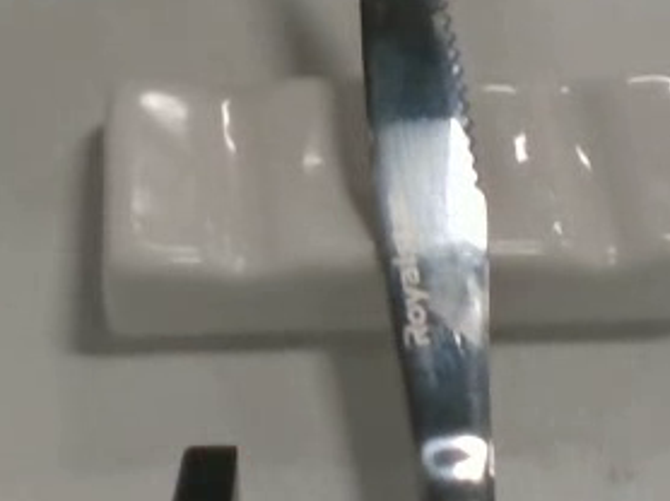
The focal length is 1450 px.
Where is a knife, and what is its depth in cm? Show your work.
Pixel: (430, 256)
Edges: (386, 273), (487, 261)
Span in pixels = sqrt((487 - 386)**2 + (273 - 261)**2) = 102 px
Real span ~ 1.6 cm
Distance = focal length * real span / span in pixels = 1450 * 1.6 / 102 = 22.7 cm
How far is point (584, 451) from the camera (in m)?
0.24
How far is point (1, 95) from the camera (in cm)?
26.0
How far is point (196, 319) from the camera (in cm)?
23.3
